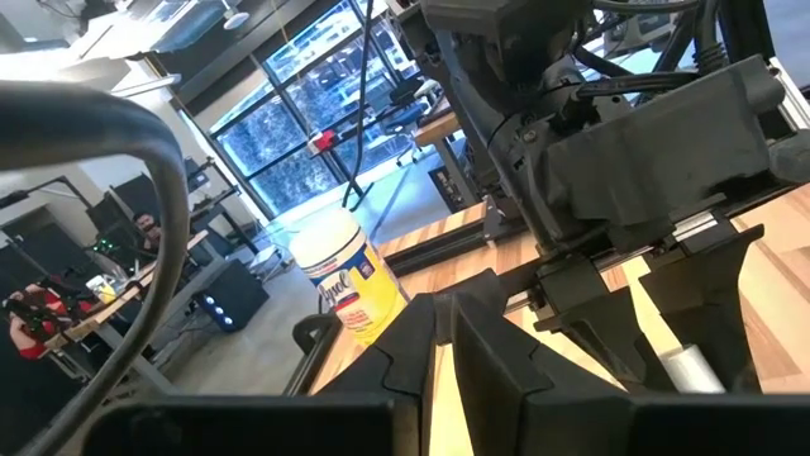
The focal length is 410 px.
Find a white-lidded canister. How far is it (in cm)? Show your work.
Location: (349, 274)
Edge pixels: (322, 295), (377, 255)
Size in pixels = √((377 - 322)² + (295 - 255)²) = 68 px
True size ≈ 9.8 cm
Depth = focal length · true size / size in pixels = 410 · 9.8 / 68 = 59.1 cm
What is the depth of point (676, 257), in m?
0.173
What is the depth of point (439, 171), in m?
2.800
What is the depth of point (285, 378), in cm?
255.3
